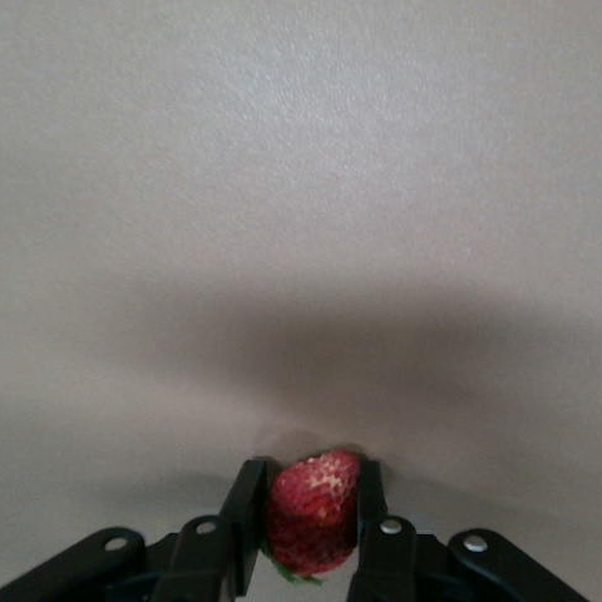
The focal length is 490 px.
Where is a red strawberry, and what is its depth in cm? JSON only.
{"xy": [311, 512], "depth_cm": 13.7}
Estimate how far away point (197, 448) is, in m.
0.156
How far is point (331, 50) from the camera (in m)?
0.134
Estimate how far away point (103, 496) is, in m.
0.160
